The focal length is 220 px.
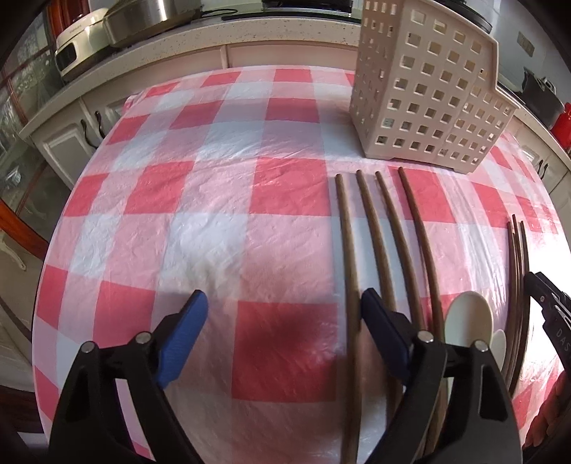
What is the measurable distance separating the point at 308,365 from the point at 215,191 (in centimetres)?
13.4

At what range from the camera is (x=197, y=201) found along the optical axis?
155mm

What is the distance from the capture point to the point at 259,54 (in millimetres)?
275

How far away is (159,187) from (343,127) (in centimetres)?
18.4

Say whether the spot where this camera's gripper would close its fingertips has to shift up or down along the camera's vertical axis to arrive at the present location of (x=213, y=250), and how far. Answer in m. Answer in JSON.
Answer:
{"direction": "up", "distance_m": 0.025}

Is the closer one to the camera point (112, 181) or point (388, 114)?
point (388, 114)

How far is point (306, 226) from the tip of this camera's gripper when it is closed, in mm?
45

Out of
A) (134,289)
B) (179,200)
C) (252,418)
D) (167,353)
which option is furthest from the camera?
(179,200)

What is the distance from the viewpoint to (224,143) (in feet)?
0.61

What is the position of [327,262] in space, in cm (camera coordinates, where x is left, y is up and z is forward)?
(-2.6, -1.7, 13.2)

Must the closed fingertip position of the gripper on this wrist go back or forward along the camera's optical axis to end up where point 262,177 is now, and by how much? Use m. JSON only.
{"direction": "forward", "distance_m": 0.034}

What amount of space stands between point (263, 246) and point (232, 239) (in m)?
0.02

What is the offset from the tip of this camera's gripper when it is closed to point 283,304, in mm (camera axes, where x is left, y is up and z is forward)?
(0, -5, -10)

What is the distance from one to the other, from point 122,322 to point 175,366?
81 millimetres

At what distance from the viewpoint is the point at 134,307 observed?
11.6 cm

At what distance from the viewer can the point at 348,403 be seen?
9.2 cm

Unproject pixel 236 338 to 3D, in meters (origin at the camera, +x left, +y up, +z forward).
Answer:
(0.027, -0.057, 0.111)

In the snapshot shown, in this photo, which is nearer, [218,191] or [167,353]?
[167,353]

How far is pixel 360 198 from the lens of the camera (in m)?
0.16

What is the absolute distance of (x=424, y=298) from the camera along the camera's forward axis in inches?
4.67

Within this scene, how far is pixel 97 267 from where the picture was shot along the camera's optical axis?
0.13m

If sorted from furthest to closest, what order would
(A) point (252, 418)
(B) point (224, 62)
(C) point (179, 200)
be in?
1. (B) point (224, 62)
2. (C) point (179, 200)
3. (A) point (252, 418)

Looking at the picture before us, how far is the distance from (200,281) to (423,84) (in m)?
0.20

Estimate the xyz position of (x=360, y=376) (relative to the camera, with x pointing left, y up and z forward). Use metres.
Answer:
(-0.042, -0.079, 0.099)

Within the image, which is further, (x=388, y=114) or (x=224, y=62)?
(x=224, y=62)

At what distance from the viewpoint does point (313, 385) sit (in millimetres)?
98

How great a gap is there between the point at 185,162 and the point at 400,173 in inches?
7.53
